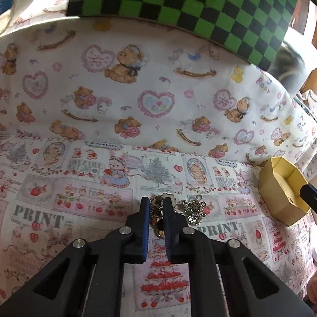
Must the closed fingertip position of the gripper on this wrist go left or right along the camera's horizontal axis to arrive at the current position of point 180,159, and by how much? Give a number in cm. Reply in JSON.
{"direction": "right", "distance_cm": 3.2}

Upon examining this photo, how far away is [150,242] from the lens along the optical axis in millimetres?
111

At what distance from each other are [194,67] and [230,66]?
0.122 feet

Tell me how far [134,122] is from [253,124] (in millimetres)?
155

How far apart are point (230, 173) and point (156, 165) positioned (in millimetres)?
111

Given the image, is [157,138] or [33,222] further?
[157,138]

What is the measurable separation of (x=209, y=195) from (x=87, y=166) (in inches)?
5.44

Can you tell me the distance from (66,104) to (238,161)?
256 mm

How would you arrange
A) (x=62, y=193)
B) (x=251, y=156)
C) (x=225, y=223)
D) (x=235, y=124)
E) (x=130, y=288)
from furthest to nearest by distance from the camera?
(x=251, y=156)
(x=235, y=124)
(x=225, y=223)
(x=62, y=193)
(x=130, y=288)

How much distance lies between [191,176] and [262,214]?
12.2 centimetres

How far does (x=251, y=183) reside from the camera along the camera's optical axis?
0.204m

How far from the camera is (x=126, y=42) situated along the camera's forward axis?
0.304 feet

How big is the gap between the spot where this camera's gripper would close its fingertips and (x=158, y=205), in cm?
0.7

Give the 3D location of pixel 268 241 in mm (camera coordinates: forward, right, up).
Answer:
(134, 146, -107)

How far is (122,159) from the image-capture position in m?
0.160

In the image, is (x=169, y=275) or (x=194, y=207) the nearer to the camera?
(x=169, y=275)

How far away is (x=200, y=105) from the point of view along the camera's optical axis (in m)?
0.148

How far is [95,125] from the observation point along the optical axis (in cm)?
15.2

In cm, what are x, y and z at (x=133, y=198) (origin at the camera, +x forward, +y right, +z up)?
(13.5, -2.4, -3.7)

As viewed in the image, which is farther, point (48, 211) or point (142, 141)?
point (142, 141)

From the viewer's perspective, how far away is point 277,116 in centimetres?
16.0

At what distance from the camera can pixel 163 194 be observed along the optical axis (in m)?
0.142

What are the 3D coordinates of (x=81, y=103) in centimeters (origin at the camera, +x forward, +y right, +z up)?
(12.8, -7.6, 5.5)

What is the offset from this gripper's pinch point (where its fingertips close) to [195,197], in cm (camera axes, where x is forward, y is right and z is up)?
(2.7, 4.5, -0.4)

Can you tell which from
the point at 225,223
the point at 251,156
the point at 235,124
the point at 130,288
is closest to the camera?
the point at 130,288

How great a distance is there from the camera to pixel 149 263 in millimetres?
98

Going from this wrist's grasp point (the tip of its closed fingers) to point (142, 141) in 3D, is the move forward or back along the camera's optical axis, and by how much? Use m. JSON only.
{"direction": "forward", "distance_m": 0.050}
